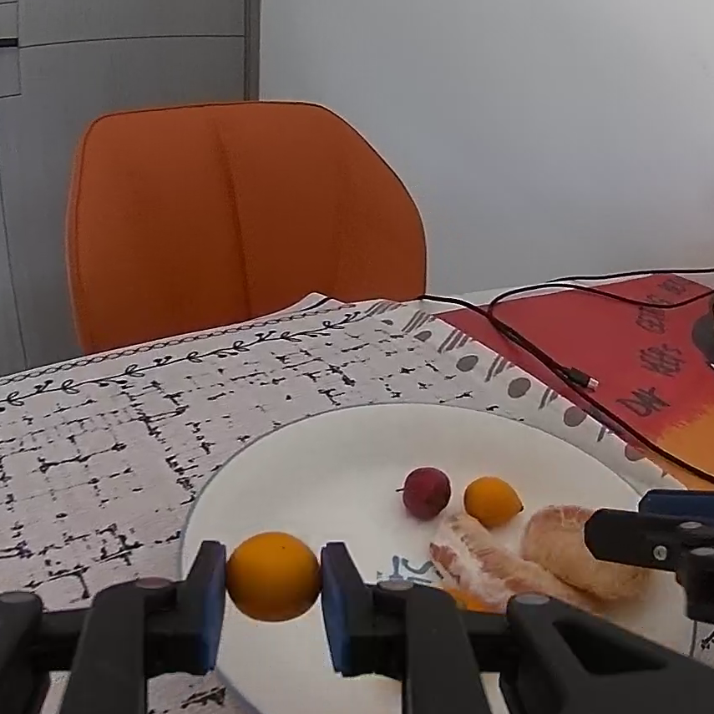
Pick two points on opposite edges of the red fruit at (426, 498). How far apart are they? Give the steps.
Real size ≈ 2.5 cm
Endpoints: (426, 467), (426, 519)
Size in the image = 519 - 467 = 52 px
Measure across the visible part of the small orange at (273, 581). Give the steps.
Real size ≈ 2.1 cm
Endpoints: (273, 532), (273, 620)
Size in the image = 620 - 532 = 88 px
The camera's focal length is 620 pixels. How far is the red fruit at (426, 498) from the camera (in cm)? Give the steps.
Distance from the camera = focal length * real size / size in the image = 620 * 2.5 / 52 = 29.8 cm
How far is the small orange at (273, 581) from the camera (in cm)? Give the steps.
Distance from the camera = focal length * real size / size in the image = 620 * 2.1 / 88 = 14.8 cm
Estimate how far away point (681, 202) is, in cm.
69.8
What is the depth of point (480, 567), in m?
0.238
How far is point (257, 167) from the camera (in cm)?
74.4
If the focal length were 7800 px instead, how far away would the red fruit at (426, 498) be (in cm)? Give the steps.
Distance from the camera = focal length * real size / size in the image = 7800 * 2.5 / 52 = 375.0 cm
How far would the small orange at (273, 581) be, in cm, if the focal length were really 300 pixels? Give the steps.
Distance from the camera = focal length * real size / size in the image = 300 * 2.1 / 88 = 7.2 cm
